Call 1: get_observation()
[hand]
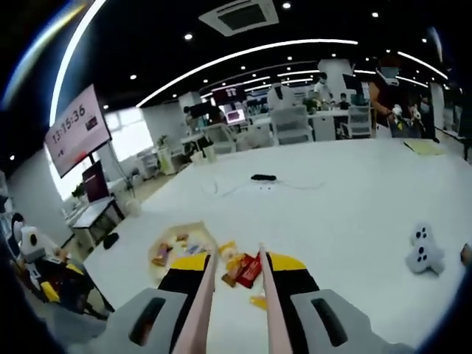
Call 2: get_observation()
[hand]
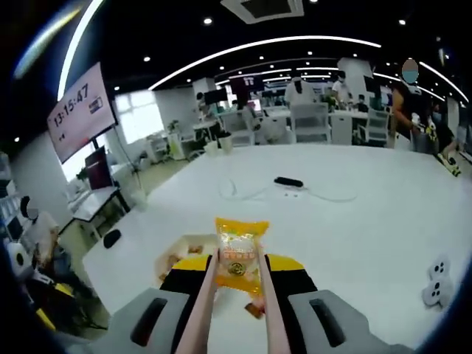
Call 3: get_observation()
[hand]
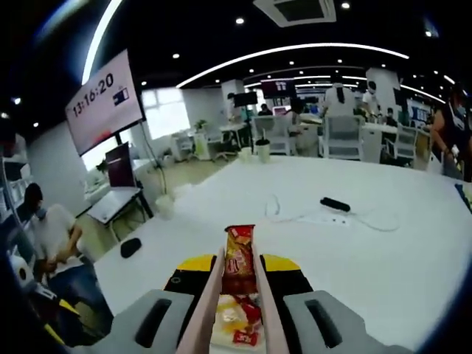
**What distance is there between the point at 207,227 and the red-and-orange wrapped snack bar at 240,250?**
Best guess: 1.4 ft.

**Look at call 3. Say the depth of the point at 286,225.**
Maybe 1.5 ft.

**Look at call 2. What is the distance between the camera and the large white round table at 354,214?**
Estimated at 1.2 ft.

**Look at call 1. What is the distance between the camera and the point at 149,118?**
About 15.6 ft from the camera.

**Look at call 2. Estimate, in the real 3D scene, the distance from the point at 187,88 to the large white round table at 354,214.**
The distance is about 22.6 ft.

